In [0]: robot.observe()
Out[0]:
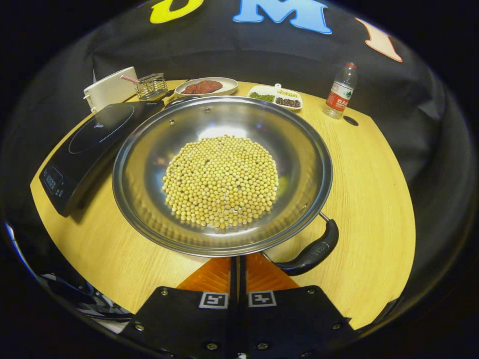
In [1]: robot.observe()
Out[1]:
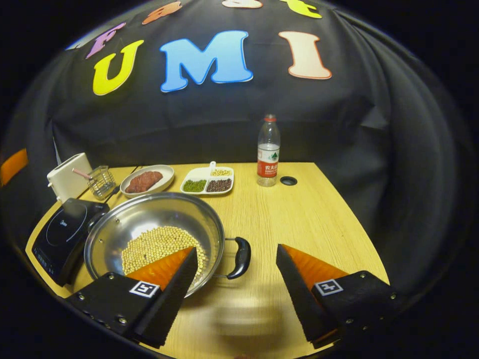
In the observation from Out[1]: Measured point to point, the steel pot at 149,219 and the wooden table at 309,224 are thirty-five centimetres apart.
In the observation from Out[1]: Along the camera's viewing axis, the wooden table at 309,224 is thirty centimetres out.
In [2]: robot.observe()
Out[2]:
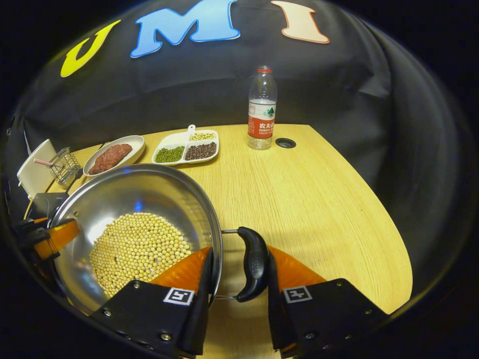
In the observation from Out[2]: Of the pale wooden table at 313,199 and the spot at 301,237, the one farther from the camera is the pale wooden table at 313,199.
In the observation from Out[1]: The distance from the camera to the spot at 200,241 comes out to twenty-six centimetres.
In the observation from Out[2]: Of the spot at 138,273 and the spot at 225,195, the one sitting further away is the spot at 225,195.
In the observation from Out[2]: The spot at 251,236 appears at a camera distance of thirteen centimetres.
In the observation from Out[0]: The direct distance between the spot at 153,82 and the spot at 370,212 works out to sixty-nine centimetres.
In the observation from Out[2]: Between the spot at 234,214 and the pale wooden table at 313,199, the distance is thirteen centimetres.
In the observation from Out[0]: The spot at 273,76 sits forty-seven centimetres from the camera.
